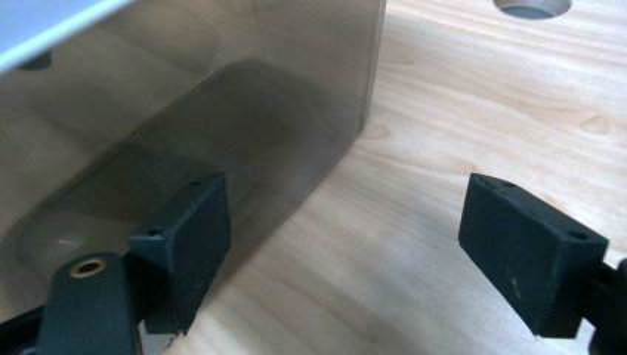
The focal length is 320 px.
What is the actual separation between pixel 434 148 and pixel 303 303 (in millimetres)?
103

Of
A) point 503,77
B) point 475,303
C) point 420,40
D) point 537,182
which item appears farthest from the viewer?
point 420,40

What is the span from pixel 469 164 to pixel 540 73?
0.282ft

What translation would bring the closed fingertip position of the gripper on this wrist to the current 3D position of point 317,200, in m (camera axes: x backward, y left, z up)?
(-0.049, 0.007, -0.005)

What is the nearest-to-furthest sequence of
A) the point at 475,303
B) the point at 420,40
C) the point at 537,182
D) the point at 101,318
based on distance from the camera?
the point at 101,318, the point at 475,303, the point at 537,182, the point at 420,40

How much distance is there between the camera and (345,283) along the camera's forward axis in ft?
0.449

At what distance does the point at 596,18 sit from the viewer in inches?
8.38

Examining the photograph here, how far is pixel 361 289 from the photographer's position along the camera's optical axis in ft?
0.441

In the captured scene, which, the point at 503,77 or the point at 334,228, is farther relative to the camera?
the point at 503,77

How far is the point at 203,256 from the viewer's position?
0.079m

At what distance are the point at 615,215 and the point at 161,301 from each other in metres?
0.177

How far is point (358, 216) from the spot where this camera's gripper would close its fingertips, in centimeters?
4.5

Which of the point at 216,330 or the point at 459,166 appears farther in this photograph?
the point at 459,166

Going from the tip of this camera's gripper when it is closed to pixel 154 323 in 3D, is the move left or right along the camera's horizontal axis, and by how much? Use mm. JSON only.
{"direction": "left", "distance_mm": 42}

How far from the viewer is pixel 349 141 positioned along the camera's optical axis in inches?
6.81

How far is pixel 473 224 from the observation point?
0.306ft

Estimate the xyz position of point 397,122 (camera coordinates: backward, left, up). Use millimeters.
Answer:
(-184, -48, 32)

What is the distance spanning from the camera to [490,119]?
0.579 feet

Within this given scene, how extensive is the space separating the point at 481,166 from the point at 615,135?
2.74 inches

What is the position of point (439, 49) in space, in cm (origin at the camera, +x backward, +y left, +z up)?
(-21.6, -8.6, 8.6)

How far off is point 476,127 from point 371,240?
0.289ft

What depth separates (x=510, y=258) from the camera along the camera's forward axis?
0.078 meters

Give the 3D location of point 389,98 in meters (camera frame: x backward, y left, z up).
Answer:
(-0.196, -0.047, 0.048)

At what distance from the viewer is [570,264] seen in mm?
63

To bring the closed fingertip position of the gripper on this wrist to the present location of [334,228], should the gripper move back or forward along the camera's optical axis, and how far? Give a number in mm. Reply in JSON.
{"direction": "forward", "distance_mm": 39}
